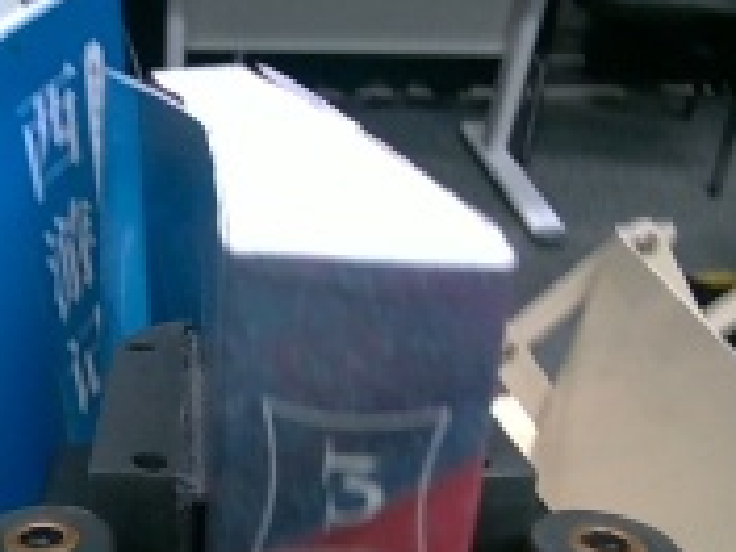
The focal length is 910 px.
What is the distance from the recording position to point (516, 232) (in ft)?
6.332

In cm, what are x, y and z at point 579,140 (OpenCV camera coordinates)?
(49.2, -32.3, 236.8)

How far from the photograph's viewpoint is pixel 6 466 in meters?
0.161

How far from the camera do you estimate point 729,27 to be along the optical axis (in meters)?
2.054

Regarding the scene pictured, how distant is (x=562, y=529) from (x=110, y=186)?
0.179 metres

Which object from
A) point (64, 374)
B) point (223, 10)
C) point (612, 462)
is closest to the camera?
point (64, 374)

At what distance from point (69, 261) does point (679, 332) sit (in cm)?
18.6

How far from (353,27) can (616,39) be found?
2.879ft

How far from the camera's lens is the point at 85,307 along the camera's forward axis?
22.9cm

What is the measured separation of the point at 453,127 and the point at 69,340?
7.050ft

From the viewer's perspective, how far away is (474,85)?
244.5cm

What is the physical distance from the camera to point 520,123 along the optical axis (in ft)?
7.441

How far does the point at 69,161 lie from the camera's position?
20.8cm

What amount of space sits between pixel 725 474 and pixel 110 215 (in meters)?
0.192

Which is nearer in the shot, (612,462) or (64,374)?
(64,374)

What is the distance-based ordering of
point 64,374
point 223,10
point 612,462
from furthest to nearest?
point 223,10
point 612,462
point 64,374

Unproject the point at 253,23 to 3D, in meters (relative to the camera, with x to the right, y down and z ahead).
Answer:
(-0.245, -0.522, 1.917)

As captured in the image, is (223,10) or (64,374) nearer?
(64,374)

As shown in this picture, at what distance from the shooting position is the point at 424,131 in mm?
2284

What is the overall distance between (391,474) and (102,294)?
186 mm

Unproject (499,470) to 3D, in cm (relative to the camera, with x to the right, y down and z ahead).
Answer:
(1.1, 1.7, 8.2)

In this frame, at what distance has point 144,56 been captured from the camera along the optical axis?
1962 millimetres
